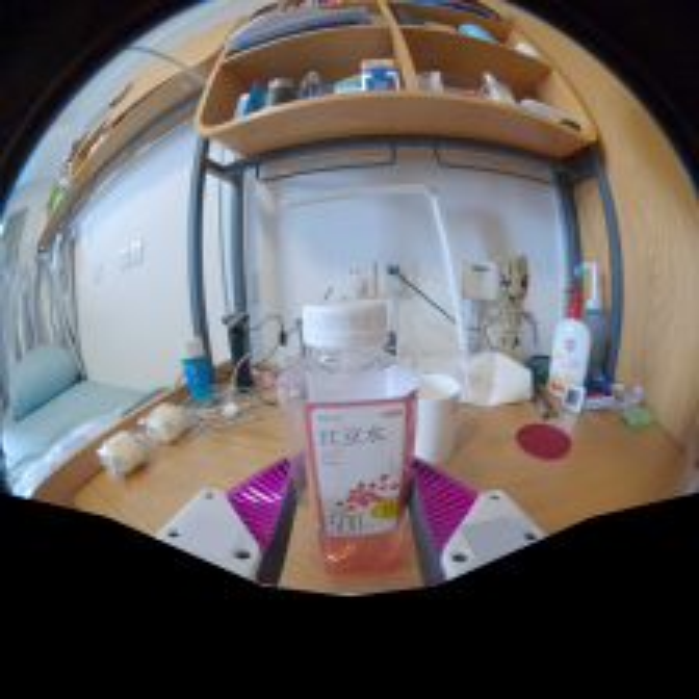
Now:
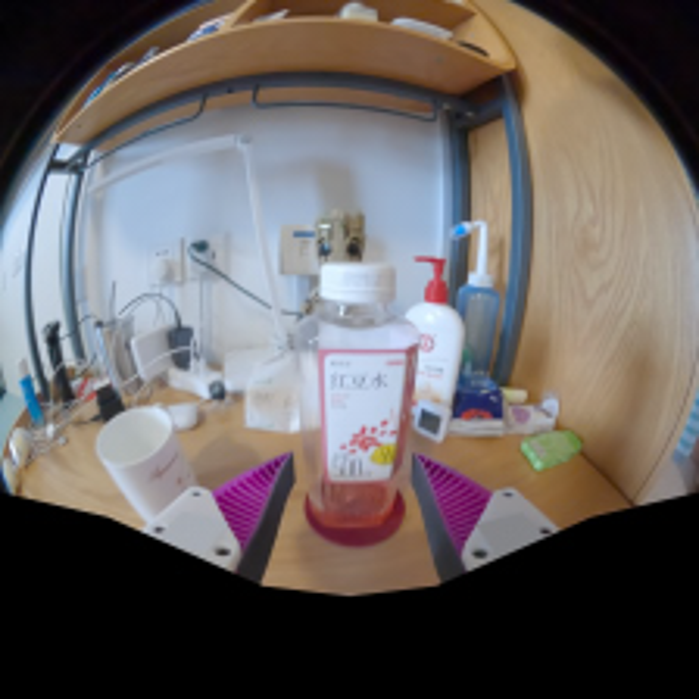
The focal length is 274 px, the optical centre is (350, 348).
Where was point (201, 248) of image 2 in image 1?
[393, 271]
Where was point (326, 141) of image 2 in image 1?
[480, 194]
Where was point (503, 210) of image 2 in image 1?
[603, 252]
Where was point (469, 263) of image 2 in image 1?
[585, 292]
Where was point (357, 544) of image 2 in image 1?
[552, 458]
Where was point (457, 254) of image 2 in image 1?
[575, 286]
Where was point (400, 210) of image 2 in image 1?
[536, 251]
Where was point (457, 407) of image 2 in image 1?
[585, 392]
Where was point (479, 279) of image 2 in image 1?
[593, 304]
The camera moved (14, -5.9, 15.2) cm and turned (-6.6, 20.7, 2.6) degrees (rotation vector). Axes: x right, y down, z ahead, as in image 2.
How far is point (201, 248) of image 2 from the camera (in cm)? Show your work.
Same point in image 1: (393, 271)
Lens distortion: too large to triangulate
Depth: about 39.6 cm
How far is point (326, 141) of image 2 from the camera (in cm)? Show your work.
Same point in image 1: (480, 194)
Lens distortion: too large to triangulate
Depth: about 38.7 cm
